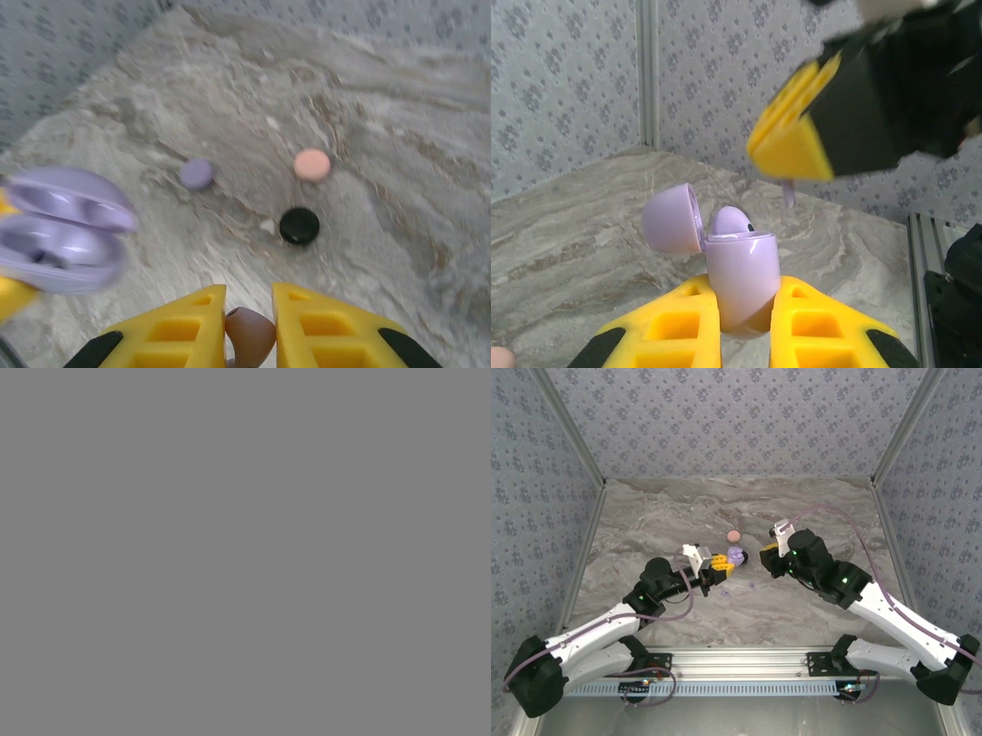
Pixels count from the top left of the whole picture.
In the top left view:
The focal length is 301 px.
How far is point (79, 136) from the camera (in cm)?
55.1
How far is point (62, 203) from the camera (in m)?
0.108
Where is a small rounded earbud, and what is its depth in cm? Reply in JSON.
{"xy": [249, 334], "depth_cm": 8.4}
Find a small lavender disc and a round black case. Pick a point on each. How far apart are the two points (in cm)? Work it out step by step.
Small lavender disc: at (196, 175), depth: about 43.2 cm
Round black case: at (298, 225), depth: about 36.2 cm
Difference in the image plane: about 14.9 cm
Depth difference = 43.2 - 36.2 = 7.0 cm
Total distance = sqrt(difference in the image plane^2 + depth difference^2) = sqrt(14.9^2 + 7.0^2) = 16.5 cm
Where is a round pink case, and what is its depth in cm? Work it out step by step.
Position in the image: (312, 165)
Opposite edges: (293, 164), (330, 164)
Apparent span = 330 - 293 = 37 px
Actual span: about 5.0 cm
Depth = focal length * actual span / apparent span = 301 * 5.0 / 37 = 40.7 cm
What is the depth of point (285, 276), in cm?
35.3
